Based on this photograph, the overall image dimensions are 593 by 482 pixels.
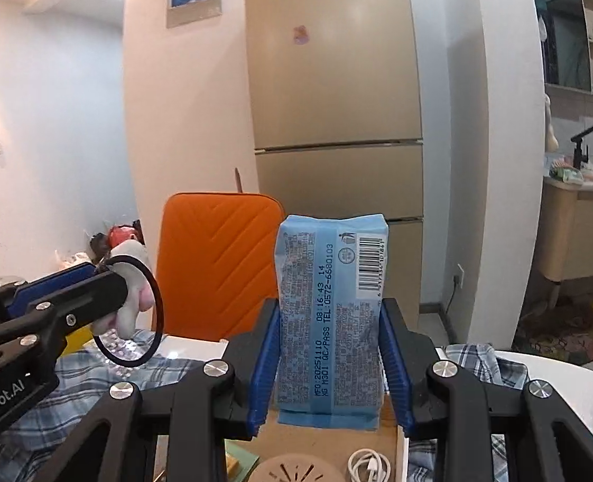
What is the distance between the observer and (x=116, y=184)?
3.002 m

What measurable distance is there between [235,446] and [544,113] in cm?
123.8

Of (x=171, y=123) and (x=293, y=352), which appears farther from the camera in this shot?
(x=171, y=123)

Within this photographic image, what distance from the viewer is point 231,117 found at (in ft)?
4.736

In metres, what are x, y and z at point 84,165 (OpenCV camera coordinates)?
(-2.042, -0.673, 2.561)

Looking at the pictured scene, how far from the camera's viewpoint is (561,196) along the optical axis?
2.962 ft

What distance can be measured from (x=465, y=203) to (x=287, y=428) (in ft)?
3.867

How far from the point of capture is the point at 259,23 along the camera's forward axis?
82.7 centimetres

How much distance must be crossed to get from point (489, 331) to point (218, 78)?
5.494 feet

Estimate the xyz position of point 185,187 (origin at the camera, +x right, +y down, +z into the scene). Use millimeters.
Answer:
(-586, -269, 1616)

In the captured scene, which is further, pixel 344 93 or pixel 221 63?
pixel 221 63

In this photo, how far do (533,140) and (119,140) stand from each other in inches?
137.15

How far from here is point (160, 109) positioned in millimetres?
1485

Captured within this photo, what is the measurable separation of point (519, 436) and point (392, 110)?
0.945 m

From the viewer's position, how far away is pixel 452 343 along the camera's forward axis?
138.0 centimetres

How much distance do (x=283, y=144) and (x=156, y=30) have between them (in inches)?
45.02

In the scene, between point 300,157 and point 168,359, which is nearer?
point 168,359

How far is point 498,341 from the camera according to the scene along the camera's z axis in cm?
116.4

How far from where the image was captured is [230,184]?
1.565 meters

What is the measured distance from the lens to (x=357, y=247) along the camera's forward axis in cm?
10.8

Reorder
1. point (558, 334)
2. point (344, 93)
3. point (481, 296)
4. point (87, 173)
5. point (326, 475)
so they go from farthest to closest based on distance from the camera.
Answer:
point (87, 173)
point (558, 334)
point (481, 296)
point (344, 93)
point (326, 475)

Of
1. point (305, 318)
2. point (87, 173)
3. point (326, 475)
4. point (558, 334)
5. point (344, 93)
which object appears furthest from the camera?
point (87, 173)

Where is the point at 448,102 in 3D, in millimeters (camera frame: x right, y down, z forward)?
(683, -631, 1264)
